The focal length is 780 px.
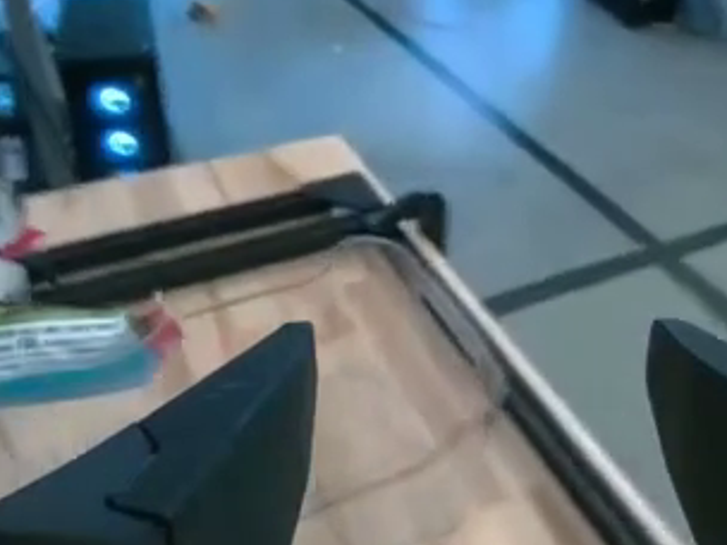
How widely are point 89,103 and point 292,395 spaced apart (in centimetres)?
197.7

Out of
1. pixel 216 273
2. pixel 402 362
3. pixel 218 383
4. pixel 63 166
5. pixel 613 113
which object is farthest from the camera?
pixel 613 113

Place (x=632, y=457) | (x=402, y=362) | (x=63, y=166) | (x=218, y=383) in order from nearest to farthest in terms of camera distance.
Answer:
1. (x=218, y=383)
2. (x=402, y=362)
3. (x=632, y=457)
4. (x=63, y=166)

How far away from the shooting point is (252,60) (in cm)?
309.1

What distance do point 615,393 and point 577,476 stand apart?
4.286 ft

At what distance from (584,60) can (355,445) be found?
9.615ft

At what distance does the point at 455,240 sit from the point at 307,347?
2.082 m

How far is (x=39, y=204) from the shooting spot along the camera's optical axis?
0.732 meters

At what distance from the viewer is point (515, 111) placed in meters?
2.762

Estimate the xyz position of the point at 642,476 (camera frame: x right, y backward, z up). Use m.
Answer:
(0.557, -1.533, -0.407)

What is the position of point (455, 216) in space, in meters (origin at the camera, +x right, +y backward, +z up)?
(0.272, -2.262, 0.166)

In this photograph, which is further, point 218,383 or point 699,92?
point 699,92

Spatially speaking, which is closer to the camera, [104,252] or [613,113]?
[104,252]

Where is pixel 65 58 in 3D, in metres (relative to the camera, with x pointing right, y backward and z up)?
(-0.686, -1.838, 0.498)

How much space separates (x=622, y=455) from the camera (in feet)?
5.166

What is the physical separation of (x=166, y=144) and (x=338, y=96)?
97.3 centimetres

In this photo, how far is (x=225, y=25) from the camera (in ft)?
11.047

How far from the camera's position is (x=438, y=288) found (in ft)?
2.053

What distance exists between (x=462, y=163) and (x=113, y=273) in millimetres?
1962

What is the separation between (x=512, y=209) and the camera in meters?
2.281

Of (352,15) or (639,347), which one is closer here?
(639,347)

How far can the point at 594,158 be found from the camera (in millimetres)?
2501

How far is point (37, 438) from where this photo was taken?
53.0 centimetres
